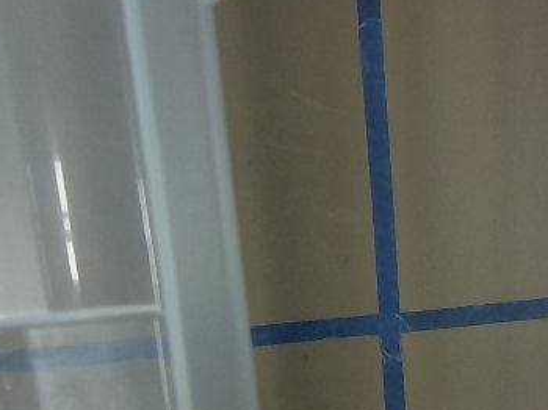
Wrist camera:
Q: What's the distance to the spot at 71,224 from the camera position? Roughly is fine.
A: 33 cm
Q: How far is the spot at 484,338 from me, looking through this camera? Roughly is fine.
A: 34 cm
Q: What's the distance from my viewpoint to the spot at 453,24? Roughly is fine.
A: 31 cm
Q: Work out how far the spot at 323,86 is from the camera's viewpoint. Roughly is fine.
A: 32 cm
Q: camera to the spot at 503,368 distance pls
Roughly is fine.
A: 34 cm
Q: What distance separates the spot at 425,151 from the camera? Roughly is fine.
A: 32 cm
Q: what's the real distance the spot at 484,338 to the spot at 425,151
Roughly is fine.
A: 10 cm
